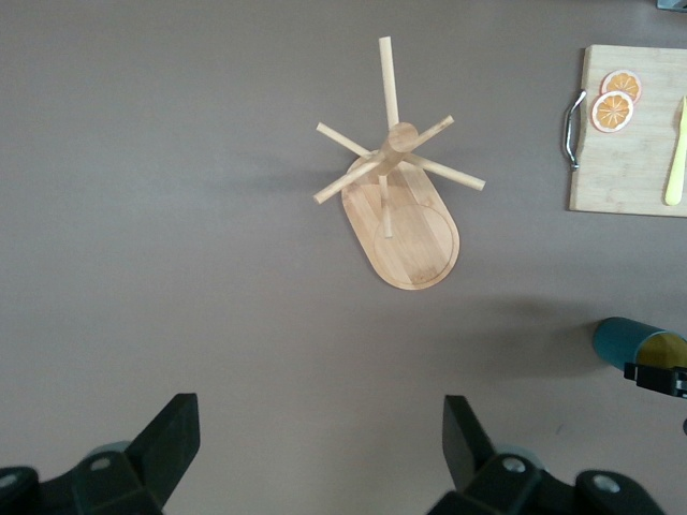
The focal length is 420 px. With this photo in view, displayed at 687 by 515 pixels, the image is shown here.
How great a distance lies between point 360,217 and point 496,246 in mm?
214

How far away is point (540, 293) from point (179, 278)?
0.555 meters

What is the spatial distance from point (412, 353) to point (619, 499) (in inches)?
22.38

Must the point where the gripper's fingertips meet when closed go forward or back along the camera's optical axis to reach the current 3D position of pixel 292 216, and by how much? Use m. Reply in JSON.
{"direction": "forward", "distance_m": 0.459}

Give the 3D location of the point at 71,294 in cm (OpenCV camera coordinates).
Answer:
(-41.8, 4.9, 62.6)

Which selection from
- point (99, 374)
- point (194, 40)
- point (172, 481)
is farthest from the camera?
point (99, 374)

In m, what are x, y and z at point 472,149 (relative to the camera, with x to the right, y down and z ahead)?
(0.188, -0.168, 0.621)

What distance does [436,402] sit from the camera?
25.93 inches

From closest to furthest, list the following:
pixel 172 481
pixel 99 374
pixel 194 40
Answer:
1. pixel 172 481
2. pixel 194 40
3. pixel 99 374

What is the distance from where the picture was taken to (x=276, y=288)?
0.633 m

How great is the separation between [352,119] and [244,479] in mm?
588

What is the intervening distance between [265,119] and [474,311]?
0.429m

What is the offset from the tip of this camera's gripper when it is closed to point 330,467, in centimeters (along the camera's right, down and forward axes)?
(-1.7, 26.8, 50.2)

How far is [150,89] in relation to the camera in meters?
0.600

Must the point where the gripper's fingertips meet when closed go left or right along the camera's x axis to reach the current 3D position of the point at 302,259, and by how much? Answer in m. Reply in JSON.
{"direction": "left", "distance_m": 0.057}

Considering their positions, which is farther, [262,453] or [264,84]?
[262,453]

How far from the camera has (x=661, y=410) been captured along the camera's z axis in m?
0.669

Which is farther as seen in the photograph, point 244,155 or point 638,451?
point 638,451

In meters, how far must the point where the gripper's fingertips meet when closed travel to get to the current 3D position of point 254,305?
0.489

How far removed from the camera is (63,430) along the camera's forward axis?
0.649m

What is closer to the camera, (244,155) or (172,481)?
(172,481)

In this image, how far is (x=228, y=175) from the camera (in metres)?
0.615

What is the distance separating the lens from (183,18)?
59.2 centimetres

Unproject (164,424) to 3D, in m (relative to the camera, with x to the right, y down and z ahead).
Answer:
(-0.056, 0.050, 0.127)

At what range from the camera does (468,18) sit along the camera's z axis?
1.974 ft

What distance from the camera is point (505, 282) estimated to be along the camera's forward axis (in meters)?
0.642

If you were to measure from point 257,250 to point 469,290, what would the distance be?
0.330 m
